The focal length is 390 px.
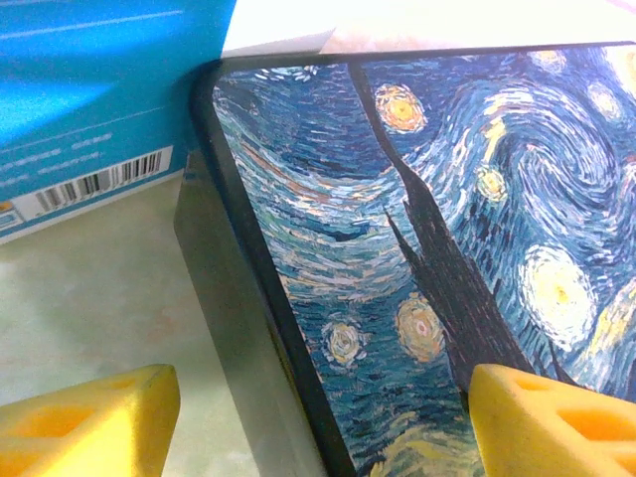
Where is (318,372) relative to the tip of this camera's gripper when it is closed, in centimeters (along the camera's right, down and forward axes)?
(-0.1, -0.1, -1.2)

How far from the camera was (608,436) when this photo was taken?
0.228 feet

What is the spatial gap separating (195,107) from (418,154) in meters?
0.062

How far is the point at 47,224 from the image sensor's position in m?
0.133

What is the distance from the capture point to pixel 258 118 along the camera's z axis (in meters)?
0.096

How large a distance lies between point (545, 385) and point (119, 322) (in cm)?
13.6

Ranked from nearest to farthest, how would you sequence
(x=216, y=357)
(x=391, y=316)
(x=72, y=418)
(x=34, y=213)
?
(x=72, y=418) < (x=391, y=316) < (x=34, y=213) < (x=216, y=357)

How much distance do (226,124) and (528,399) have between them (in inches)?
3.39

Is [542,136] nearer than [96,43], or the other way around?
[96,43]

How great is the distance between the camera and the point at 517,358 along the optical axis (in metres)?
0.101

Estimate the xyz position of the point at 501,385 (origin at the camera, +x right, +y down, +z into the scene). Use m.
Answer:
(0.037, 0.030, 0.079)

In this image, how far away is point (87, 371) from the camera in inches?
5.30

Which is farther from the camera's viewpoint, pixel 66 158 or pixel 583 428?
pixel 66 158

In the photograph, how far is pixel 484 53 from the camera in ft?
0.460

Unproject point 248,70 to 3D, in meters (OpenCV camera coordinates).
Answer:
(-0.018, -0.043, 0.100)

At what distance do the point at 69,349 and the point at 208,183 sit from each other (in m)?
0.087

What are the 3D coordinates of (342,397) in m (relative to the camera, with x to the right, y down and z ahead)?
(0.005, 0.034, 0.083)

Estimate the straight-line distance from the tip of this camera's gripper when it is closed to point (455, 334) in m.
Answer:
0.034

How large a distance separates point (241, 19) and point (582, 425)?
110 millimetres

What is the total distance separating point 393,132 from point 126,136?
0.074 metres

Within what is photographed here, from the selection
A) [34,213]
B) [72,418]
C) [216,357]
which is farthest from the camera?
[216,357]

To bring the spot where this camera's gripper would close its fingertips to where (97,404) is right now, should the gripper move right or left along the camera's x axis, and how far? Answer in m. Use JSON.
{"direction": "left", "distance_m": 0.041}

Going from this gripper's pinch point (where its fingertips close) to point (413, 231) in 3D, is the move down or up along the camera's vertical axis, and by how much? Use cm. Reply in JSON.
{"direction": "up", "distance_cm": 3.2}

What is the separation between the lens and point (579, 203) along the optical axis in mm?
132

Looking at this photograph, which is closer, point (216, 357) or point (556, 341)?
point (556, 341)

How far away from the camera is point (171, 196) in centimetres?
16.5

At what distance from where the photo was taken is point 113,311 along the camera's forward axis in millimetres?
143
